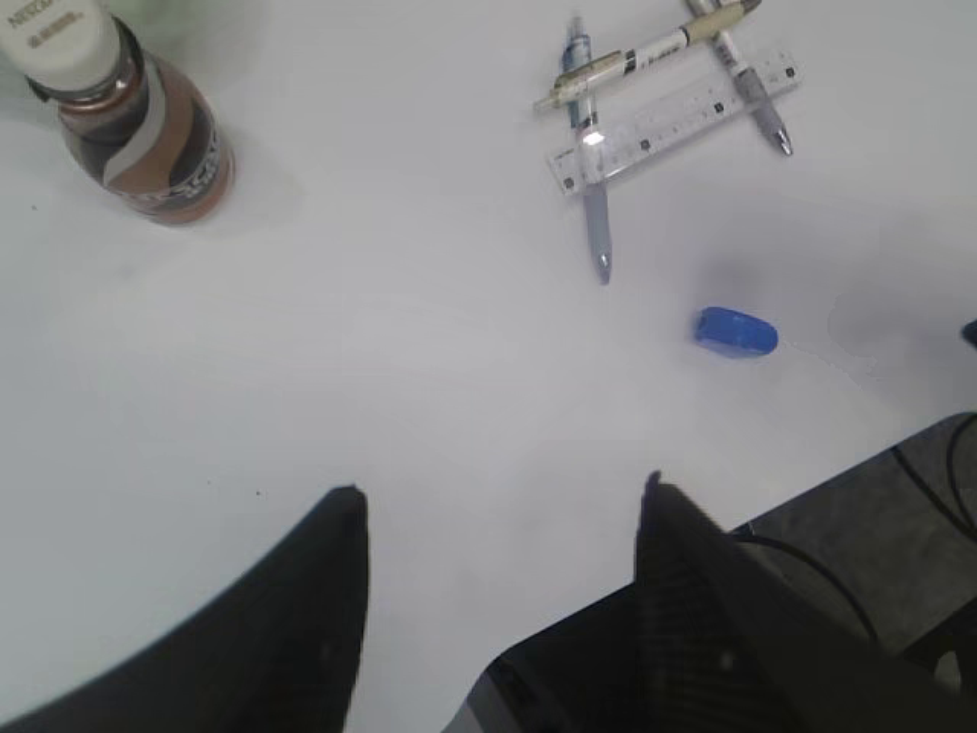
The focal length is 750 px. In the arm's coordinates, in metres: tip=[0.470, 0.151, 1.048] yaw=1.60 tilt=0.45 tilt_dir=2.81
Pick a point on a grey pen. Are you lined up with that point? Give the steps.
Grey pen: at (577, 41)
Spot straight below the gripper: (407, 426)
Error right in the image ≈ 0.092 m
Error up in the image ≈ 0.212 m
Image right, in the arm's axes = (cos(yaw), sin(yaw)) = (cos(1.60), sin(1.60)) = (-0.029, 1.000)
Image up, in the arm's axes = (-sin(yaw), cos(yaw)) = (-1.000, -0.029)
Move = error right × image right + error up × image up = 0.092 × (-0.029, 1.000) + 0.212 × (-1.000, -0.029) = (-0.215, 0.086) m
New position = tip + move = (0.470, 0.151) + (-0.215, 0.086) = (0.255, 0.237) m
Length of the move = √((-0.215)² + 0.086²) = 0.232 m
Lined up (within 0.02 m)? 0.232 ≥ 0.02, so no
